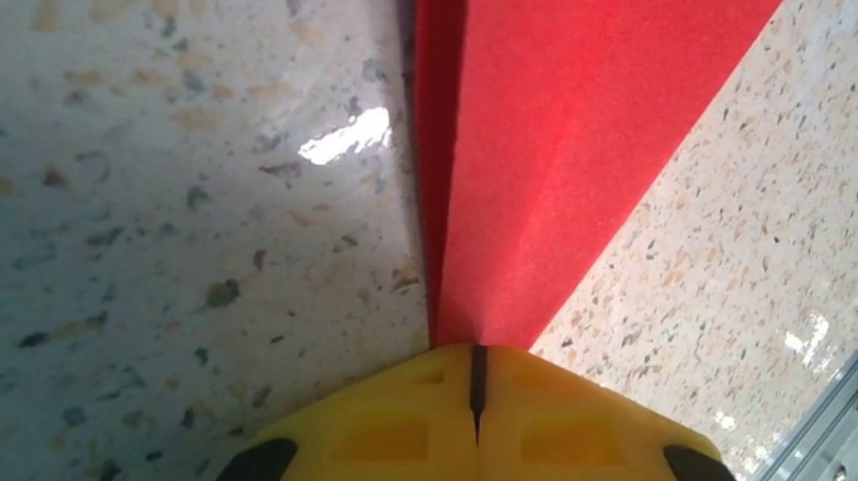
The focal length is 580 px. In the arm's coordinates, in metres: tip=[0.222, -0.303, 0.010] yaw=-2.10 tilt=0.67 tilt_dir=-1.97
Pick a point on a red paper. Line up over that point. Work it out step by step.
Red paper: at (591, 29)
Where the gripper would land: (469, 368)
Offset right in the image ≈ 0.020 m
Offset up in the image ≈ 0.053 m
Image right, in the arm's axes = (cos(yaw), sin(yaw)) = (cos(-2.10), sin(-2.10)) = (-0.505, -0.863)
Image up, in the arm's axes = (-sin(yaw), cos(yaw)) = (0.863, -0.505)
Move = offset right × image right + offset up × image up = 0.020 × (-0.505, -0.863) + 0.053 × (0.863, -0.505) = (0.036, -0.044) m
New position = tip + move = (0.222, -0.303) + (0.036, -0.044) = (0.258, -0.347) m
Distance to move = √(0.036² + (-0.044)²) = 0.057 m
Already lined up (within 0.02 m)? 0.057 ≥ 0.02, so no
